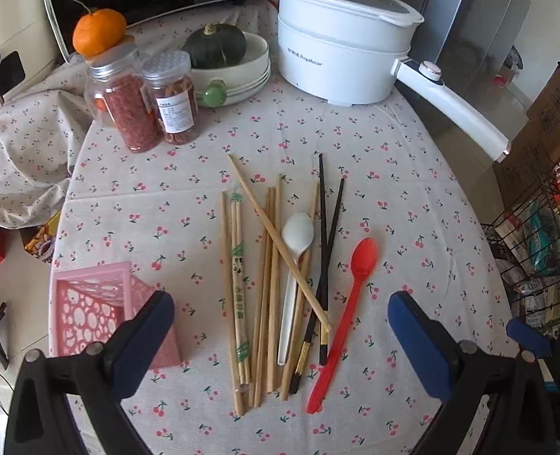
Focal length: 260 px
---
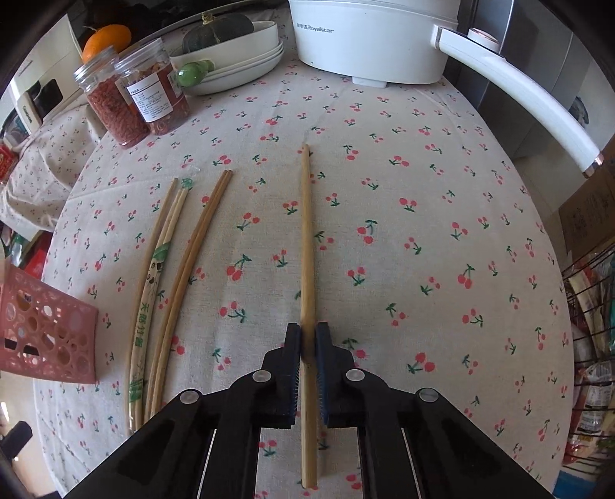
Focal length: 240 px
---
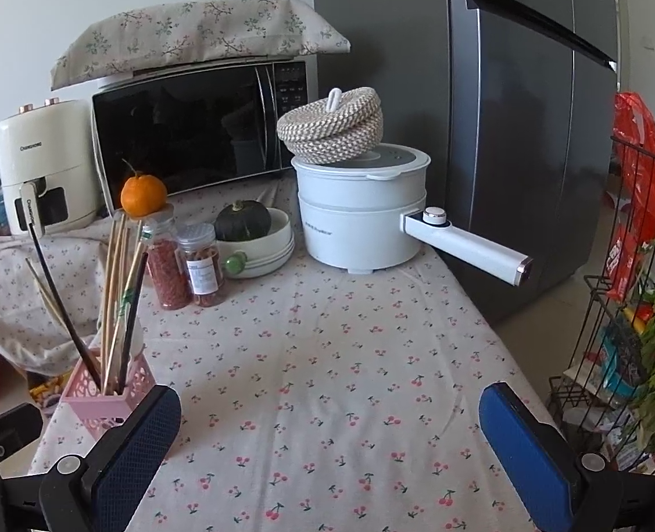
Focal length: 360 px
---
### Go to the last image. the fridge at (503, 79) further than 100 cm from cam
Nope

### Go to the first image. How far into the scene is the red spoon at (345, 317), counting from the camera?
Roughly 22.8 cm.

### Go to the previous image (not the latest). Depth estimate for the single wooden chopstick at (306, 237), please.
Estimated at 14.7 cm.

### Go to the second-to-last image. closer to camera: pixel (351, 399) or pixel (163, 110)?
The closer one is pixel (351, 399).

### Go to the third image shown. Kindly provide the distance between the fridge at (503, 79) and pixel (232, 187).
About 60.5 cm, straight-line.

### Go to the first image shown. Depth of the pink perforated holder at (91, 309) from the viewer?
Looks like 16.9 cm.

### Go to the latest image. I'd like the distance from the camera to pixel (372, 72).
It's roughly 75.5 cm from the lens.

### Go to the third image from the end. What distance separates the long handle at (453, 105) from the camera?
Close to 26.4 cm.

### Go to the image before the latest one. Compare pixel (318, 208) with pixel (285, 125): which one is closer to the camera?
Pixel (318, 208) is closest.

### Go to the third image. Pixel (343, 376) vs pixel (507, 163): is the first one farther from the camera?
Nope

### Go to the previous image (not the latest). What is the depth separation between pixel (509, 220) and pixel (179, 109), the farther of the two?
Depth difference is 5.1 cm.

